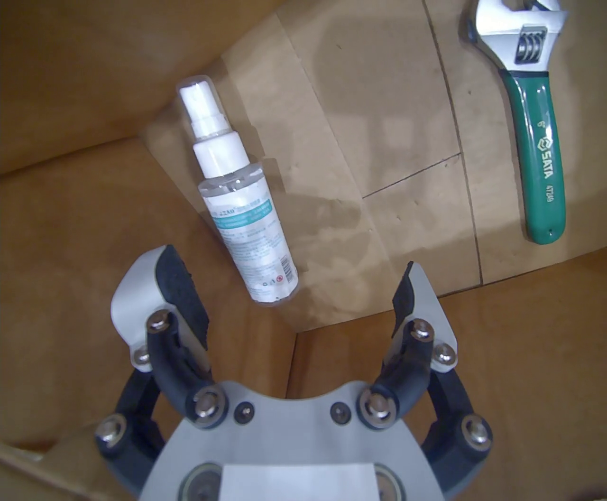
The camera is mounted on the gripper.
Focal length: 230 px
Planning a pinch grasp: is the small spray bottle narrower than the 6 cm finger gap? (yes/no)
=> Yes.
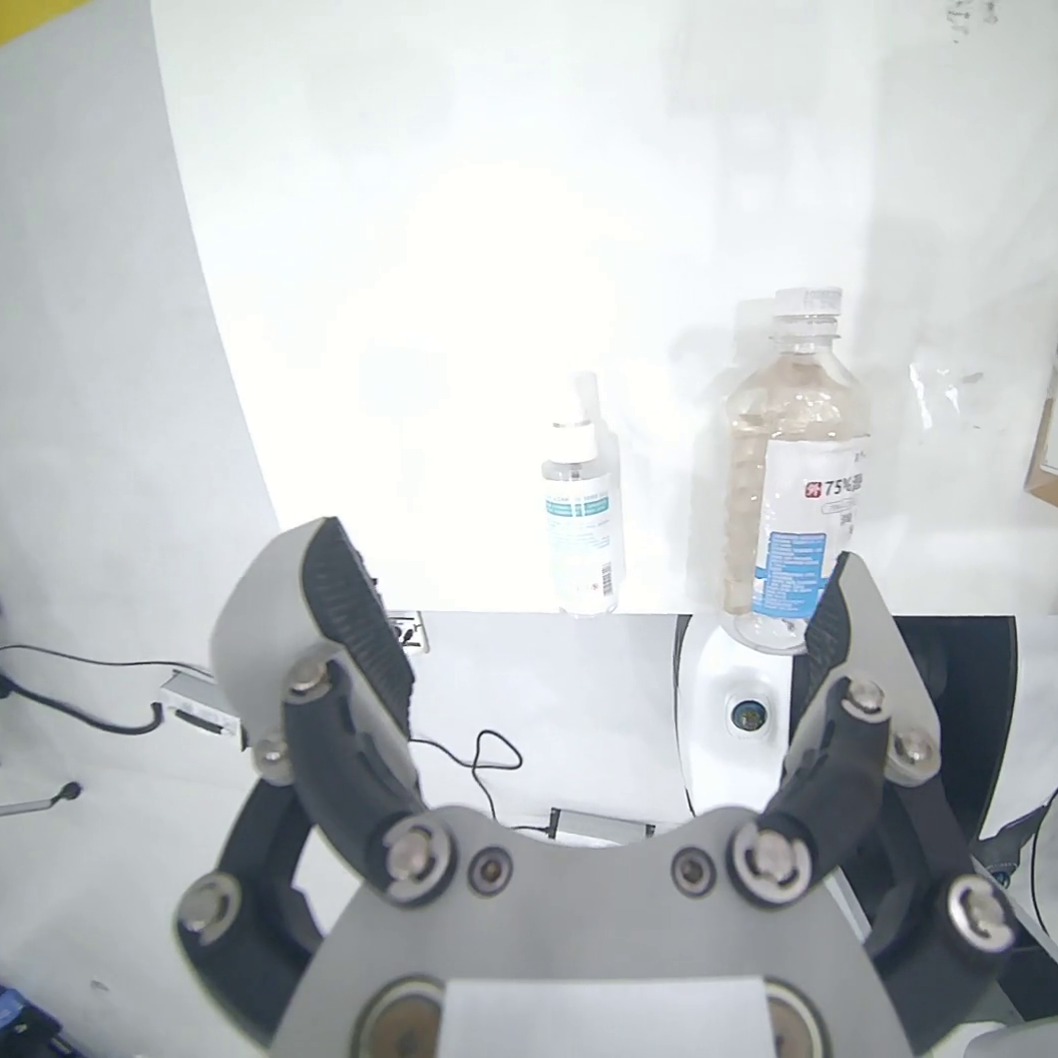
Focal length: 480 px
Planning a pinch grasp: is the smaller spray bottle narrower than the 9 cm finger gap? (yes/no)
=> Yes.
